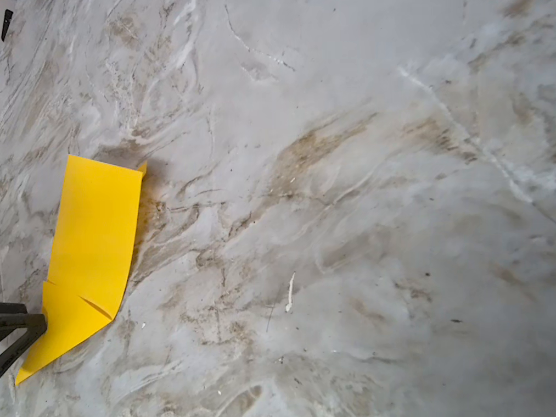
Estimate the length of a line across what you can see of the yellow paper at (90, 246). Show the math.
True size ≈ 14.2 cm
Edge pixels: (66, 352), (110, 165)
Size in the image = sqrt((110 - 66)^2 + (352 - 165)^2) = 192 px
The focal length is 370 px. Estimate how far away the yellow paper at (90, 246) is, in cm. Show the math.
Depth = focal length * true size / size in the image = 370 * 14.2 / 192 = 27.4 cm
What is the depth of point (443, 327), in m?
0.147
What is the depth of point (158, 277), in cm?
25.2
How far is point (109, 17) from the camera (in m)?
0.389
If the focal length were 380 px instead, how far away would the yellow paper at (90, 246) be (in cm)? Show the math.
Depth = focal length * true size / size in the image = 380 * 14.2 / 192 = 28.1 cm
